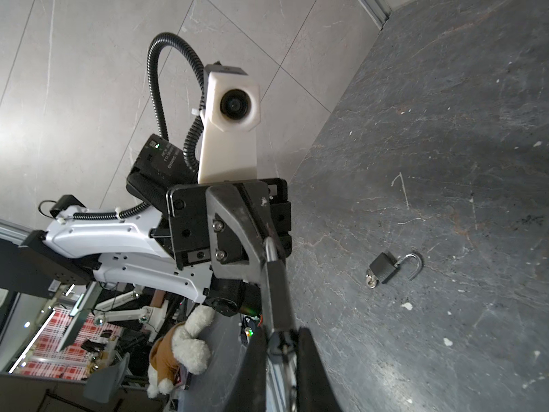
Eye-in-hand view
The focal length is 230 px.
1. To drag the dark padlock at (x=277, y=296) away from the small black padlock at (x=382, y=267), should I pull it leftward in the picture?
yes
2. Excluding the object nearer the left edge of the view, which one remains, the small black padlock at (x=382, y=267) or the dark padlock at (x=277, y=296)?
the small black padlock
3. With two side-by-side cameras at this spot, which would have the smaller pixel offset between views: the dark padlock at (x=277, y=296) or the small black padlock at (x=382, y=267)?
the small black padlock
